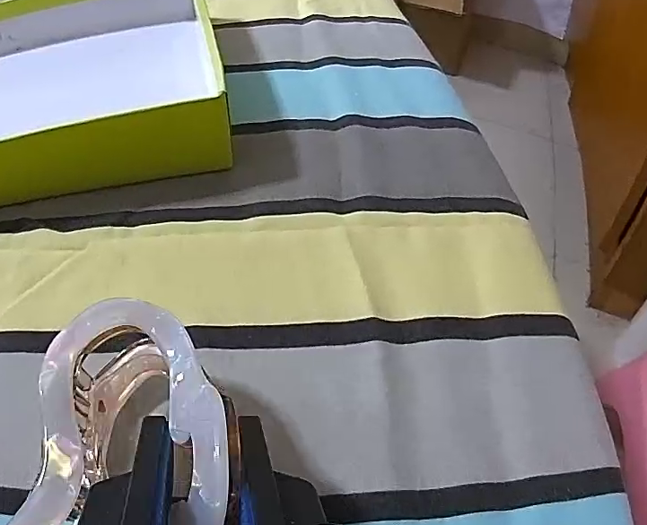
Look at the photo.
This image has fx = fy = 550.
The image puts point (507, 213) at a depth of 198 millimeters.
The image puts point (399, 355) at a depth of 157 millimeters.
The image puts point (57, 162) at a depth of 179 millimeters.
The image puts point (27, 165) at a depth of 176 millimeters.
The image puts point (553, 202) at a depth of 950 millimeters.
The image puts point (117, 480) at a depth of 89 millimeters.
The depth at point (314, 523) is 83 millimeters.
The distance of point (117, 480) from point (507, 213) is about 162 millimeters.
